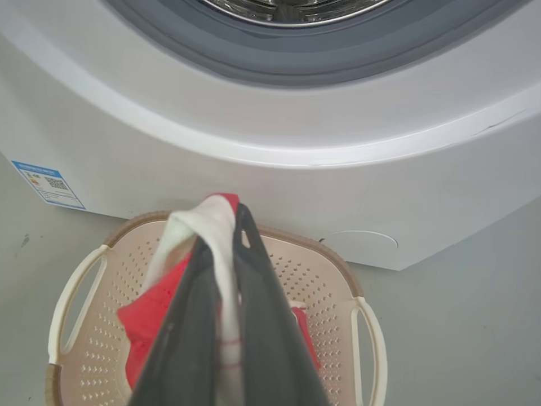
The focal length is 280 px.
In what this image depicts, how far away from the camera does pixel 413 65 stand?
209 mm

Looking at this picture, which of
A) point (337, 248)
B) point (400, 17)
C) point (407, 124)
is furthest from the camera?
point (337, 248)

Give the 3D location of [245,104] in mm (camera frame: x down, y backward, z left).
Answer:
(-90, -247, 22)

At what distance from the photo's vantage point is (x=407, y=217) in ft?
1.13

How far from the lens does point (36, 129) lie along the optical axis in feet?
0.87

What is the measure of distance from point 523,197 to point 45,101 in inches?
18.99

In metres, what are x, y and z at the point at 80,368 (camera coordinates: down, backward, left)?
(0.169, -0.255, 0.191)

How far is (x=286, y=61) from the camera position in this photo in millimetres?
211

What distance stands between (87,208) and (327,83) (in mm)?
404

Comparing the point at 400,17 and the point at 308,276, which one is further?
the point at 308,276

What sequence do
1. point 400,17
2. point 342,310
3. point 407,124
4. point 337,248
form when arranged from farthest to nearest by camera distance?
point 337,248, point 342,310, point 407,124, point 400,17

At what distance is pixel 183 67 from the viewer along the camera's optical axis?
0.22 meters

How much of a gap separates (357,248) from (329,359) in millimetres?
161

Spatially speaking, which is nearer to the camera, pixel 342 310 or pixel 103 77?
pixel 103 77

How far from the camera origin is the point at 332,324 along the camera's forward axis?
13.65 inches

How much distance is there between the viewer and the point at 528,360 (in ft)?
1.57

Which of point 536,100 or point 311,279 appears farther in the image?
point 311,279

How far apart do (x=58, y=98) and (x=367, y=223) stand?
366mm

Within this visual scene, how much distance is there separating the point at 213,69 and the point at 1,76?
19.7 cm

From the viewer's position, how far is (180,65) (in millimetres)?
218

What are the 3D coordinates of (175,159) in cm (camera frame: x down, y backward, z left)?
(-4.7, -28.7, 10.2)

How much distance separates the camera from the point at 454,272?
0.54 metres

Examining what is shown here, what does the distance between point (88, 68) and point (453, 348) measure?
62.5 centimetres
